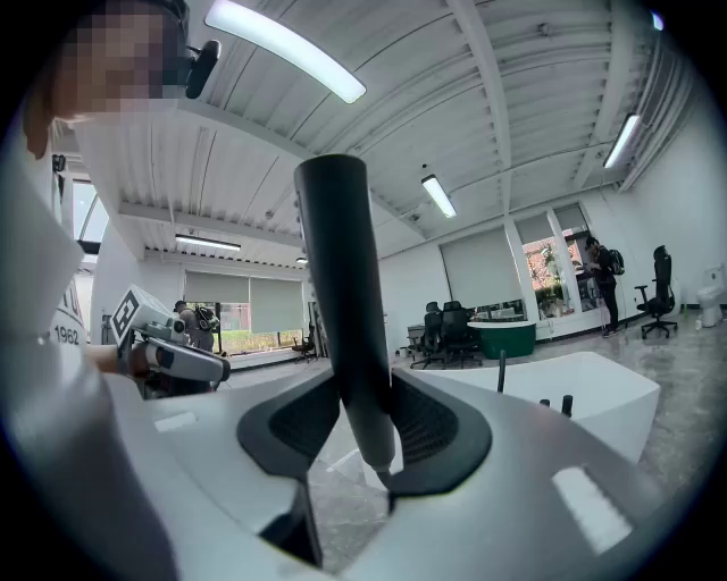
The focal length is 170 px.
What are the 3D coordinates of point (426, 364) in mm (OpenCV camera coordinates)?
(1017, 1372, 2726)

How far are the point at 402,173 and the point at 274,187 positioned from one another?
1.717 m

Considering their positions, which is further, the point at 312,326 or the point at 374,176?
the point at 312,326

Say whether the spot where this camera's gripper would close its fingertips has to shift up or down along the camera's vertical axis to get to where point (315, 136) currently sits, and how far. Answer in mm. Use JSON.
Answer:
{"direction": "up", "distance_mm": 1563}

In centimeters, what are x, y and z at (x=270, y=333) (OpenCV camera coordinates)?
(-286.2, 139.2, 455.0)

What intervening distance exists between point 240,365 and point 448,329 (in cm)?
487.9

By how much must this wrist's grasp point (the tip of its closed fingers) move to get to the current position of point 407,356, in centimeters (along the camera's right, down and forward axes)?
(93.5, 162.5, 370.1)

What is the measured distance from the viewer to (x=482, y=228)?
10.594ft

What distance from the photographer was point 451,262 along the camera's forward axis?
12.398ft

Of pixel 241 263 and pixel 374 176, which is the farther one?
pixel 241 263

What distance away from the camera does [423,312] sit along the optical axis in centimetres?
399.9

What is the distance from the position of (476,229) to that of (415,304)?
226.0cm

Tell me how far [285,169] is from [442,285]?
3686 millimetres

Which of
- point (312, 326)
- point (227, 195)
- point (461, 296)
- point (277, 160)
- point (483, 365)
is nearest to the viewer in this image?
point (277, 160)

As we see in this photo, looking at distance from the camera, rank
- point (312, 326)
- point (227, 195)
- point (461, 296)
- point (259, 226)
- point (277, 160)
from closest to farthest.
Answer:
point (277, 160)
point (227, 195)
point (259, 226)
point (461, 296)
point (312, 326)

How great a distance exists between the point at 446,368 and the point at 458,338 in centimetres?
56.7

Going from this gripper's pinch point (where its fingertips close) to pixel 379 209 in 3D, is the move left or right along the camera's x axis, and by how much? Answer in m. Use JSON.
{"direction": "right", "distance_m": 0.195}

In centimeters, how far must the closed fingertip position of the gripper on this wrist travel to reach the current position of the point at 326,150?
214.7

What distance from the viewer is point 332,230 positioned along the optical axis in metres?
0.066

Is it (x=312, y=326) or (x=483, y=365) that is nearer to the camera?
(x=483, y=365)

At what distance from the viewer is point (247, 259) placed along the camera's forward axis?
3989 millimetres

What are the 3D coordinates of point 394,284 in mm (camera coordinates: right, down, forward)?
(715, -47, 4509)

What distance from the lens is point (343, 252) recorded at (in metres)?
0.069

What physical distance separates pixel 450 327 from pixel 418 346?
2.227ft

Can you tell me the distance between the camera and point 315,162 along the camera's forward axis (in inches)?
2.32

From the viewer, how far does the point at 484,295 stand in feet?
10.797

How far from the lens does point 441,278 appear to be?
3.801 m
